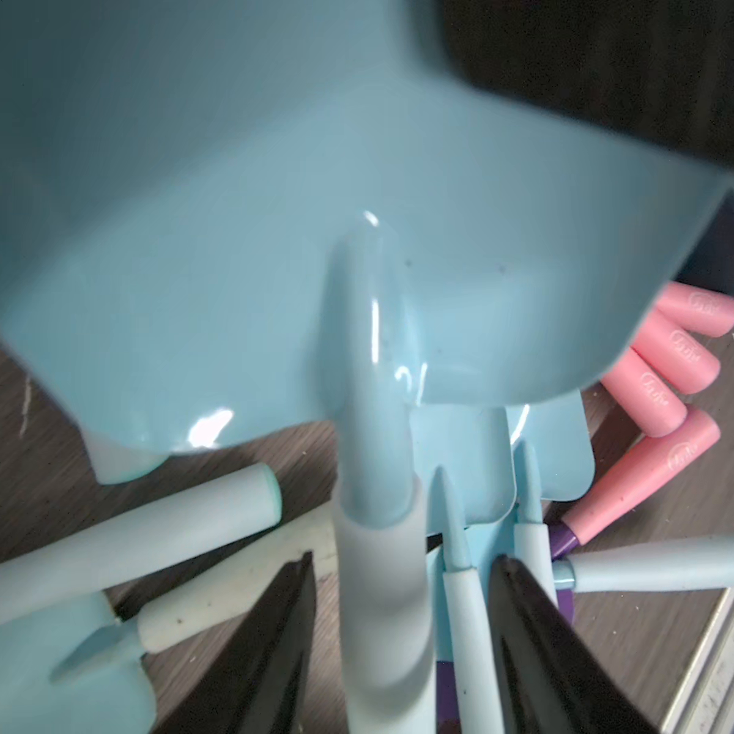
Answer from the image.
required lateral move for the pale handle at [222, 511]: left
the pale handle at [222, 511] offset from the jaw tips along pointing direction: 2 in
